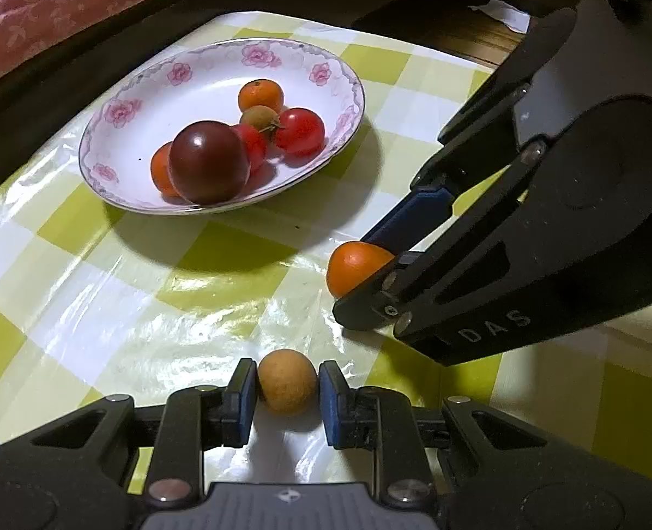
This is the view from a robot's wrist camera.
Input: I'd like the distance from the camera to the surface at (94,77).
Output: Somewhere near 28.2 centimeters.
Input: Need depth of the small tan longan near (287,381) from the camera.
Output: It's 13.7 centimeters away.
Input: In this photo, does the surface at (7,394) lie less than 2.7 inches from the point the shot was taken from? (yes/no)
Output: no
